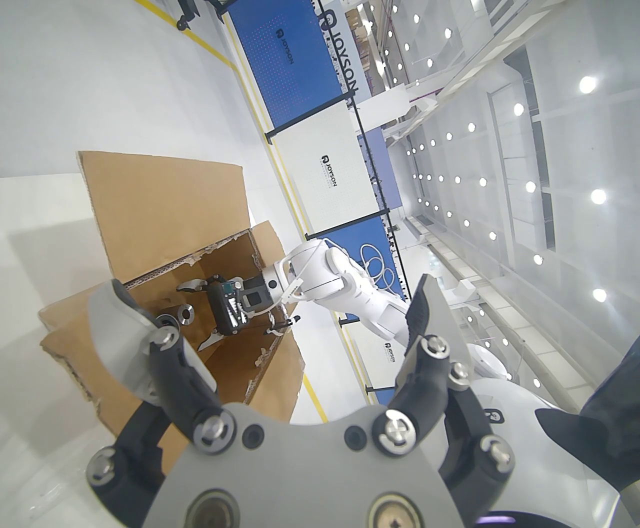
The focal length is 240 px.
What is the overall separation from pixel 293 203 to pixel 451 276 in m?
6.105

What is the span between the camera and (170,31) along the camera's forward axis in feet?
5.471

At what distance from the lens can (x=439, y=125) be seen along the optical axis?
6.565 m

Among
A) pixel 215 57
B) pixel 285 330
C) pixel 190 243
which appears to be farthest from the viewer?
pixel 215 57

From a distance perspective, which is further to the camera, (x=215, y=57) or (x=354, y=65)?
(x=354, y=65)

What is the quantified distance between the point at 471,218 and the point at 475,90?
122.72 inches

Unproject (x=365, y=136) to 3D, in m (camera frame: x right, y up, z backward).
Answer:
(0.685, 1.500, -2.688)

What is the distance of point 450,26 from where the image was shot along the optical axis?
174.91 inches

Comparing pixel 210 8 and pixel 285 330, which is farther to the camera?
pixel 210 8

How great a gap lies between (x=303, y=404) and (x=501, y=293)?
6344 millimetres

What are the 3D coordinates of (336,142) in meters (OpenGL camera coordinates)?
(0.359, 1.469, -2.769)

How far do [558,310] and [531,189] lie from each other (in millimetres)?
2535

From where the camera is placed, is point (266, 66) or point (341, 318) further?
point (341, 318)

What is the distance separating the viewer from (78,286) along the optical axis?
30.5cm

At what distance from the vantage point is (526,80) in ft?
13.028

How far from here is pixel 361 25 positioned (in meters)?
4.364

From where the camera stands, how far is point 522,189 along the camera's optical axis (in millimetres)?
4779

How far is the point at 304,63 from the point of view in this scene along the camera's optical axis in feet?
8.500

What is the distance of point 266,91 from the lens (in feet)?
9.154

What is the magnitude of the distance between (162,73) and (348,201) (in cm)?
213.6

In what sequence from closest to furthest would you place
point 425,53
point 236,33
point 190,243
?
1. point 190,243
2. point 236,33
3. point 425,53

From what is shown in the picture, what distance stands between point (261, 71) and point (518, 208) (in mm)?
5768

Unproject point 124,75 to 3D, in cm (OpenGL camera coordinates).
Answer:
(-97.9, 104.1, -119.4)
